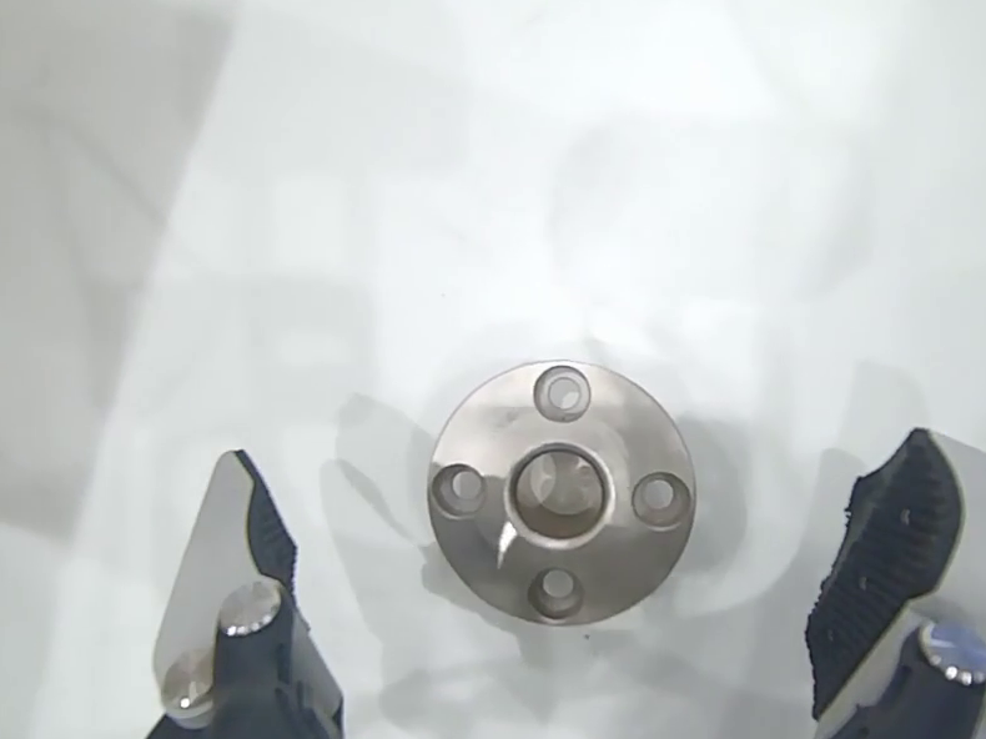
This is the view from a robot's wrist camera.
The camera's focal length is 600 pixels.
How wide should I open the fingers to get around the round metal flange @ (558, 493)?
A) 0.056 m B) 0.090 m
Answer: A
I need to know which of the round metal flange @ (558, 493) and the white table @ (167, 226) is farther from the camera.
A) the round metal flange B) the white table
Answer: B
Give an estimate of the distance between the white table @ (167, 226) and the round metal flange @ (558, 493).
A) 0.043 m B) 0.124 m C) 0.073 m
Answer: B
